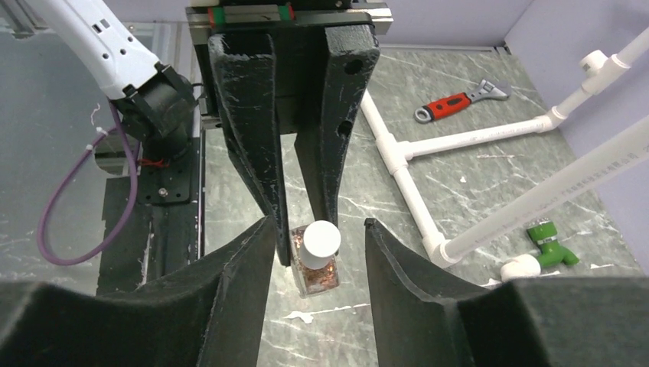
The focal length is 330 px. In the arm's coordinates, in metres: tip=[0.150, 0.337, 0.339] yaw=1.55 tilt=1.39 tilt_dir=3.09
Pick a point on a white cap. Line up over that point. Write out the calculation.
White cap: at (321, 242)
Going straight down, the gripper lands at: (286, 321)
Gap right in the image ≈ 0.000 m
Gap up in the image ≈ -0.012 m (measured in the arm's xy plane; from this camera angle, the point appears above the landing spot)
Image right, in the arm's axes = (cos(yaw), sin(yaw)) = (cos(1.55), sin(1.55)) = (0.021, 1.000)
Image up, in the arm's axes = (-sin(yaw), cos(yaw)) = (-1.000, 0.021)
Move = gap right × image right + gap up × image up = 0.000 × (0.021, 1.000) + (-0.012) × (-1.000, 0.021) = (0.012, 0.000) m
Goal = tip + move = (0.150, 0.337) + (0.012, 0.000) = (0.162, 0.337) m
Distance to move = √(0.012² + 0.000²) = 0.012 m
Already lined up (within 0.02 m)? 0.012 < 0.02, so yes
